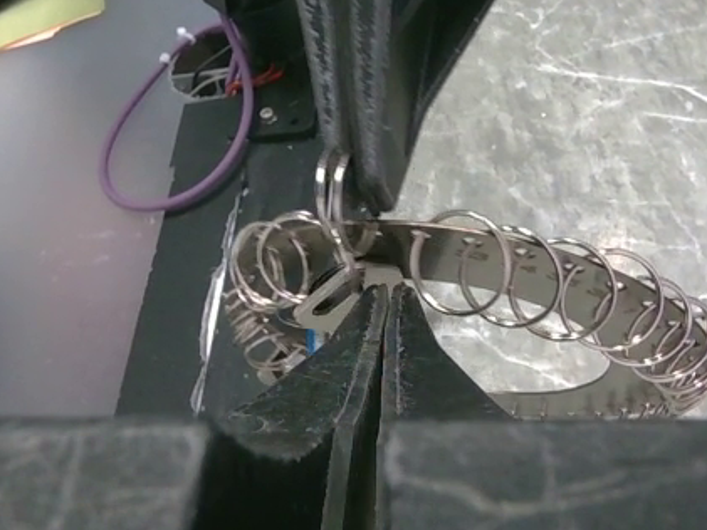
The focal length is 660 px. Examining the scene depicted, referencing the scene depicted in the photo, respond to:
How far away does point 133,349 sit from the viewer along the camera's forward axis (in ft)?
1.442

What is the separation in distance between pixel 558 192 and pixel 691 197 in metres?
0.082

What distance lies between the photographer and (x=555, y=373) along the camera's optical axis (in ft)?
1.201

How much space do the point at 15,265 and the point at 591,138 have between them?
1.387 feet

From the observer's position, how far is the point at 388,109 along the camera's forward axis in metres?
0.135

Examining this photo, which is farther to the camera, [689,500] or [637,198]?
[637,198]

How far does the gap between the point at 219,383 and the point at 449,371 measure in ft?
1.105

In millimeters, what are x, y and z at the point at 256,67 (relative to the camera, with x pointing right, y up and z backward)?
(-78, 159, -528)

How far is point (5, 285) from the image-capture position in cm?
49.5

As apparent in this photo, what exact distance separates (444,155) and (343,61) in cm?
33.6

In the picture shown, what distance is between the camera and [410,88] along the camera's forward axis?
14.7 centimetres

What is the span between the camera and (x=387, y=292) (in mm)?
140

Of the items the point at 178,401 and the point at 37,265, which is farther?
the point at 37,265

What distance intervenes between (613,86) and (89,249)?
39.6cm

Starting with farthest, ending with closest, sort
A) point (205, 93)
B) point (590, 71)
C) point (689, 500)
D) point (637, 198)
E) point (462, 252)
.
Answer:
point (205, 93) → point (590, 71) → point (637, 198) → point (462, 252) → point (689, 500)

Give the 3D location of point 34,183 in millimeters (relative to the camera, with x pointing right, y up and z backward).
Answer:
(-253, 66, -543)

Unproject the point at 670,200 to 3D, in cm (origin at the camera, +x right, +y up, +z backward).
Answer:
(20.0, 4.0, -39.8)

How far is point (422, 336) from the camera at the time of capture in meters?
0.110

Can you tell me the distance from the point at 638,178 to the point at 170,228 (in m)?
0.324

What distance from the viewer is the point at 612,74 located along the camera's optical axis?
1.505ft

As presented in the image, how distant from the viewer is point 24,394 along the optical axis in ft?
1.460

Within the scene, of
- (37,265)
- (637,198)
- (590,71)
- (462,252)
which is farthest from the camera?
(37,265)

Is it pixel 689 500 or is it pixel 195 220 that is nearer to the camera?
pixel 689 500
